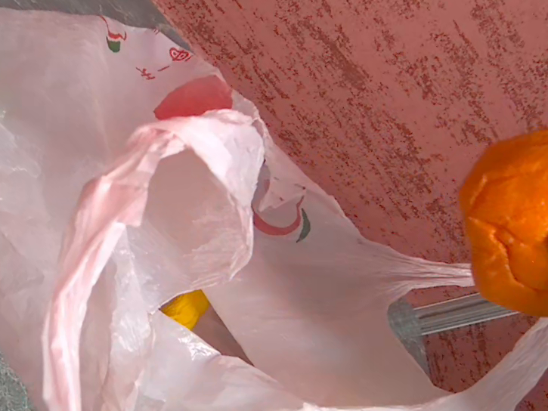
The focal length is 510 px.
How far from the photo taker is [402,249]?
3.168ft

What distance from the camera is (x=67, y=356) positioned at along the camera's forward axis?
0.089 m

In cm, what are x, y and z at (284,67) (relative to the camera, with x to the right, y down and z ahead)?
(0.6, -16.7, 71.5)

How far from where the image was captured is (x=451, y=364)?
3.416 ft

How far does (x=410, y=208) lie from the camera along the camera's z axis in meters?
0.899

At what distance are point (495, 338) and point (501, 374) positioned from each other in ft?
2.646

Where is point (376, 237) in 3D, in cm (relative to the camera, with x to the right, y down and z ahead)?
(14.9, 5.0, 94.7)

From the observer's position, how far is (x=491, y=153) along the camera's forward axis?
0.239 m

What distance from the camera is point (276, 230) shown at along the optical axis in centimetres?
40.8

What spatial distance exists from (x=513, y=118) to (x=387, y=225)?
22.2 cm

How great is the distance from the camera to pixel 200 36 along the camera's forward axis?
2.216ft

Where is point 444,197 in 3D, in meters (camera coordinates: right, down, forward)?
(0.228, -0.010, 0.885)

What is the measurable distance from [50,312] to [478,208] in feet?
0.590

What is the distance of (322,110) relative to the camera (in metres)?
0.764

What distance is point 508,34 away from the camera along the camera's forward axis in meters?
0.703
